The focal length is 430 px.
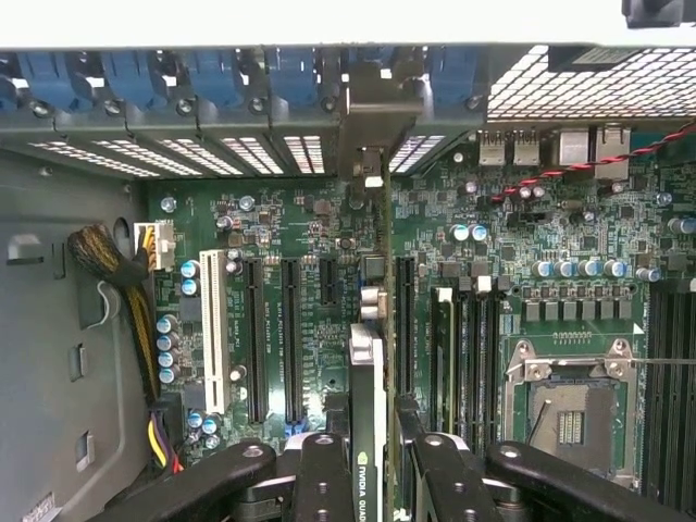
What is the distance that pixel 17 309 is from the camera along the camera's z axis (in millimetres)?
143

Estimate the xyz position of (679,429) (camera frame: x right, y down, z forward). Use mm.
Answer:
(192, 94, 244)

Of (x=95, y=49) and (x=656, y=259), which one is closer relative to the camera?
(x=95, y=49)

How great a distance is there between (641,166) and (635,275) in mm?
60

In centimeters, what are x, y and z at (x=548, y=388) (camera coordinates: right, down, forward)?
(11.3, 6.9, 23.9)

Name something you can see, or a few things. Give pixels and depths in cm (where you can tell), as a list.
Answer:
- gpu (367,370)
- green motherboard (271,218): 23.0 cm

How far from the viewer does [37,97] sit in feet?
0.360

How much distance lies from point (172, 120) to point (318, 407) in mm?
171

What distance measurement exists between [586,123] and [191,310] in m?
0.216

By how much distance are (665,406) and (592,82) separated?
0.199 metres

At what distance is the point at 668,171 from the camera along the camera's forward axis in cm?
23.5

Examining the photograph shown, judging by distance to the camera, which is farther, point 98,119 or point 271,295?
point 271,295

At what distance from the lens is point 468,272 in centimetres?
23.4

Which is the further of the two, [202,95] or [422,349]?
[422,349]

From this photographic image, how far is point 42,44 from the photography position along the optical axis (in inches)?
3.08

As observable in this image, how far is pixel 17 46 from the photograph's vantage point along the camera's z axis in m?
0.078

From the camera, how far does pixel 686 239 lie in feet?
0.781

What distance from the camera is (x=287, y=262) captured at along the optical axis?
226 millimetres
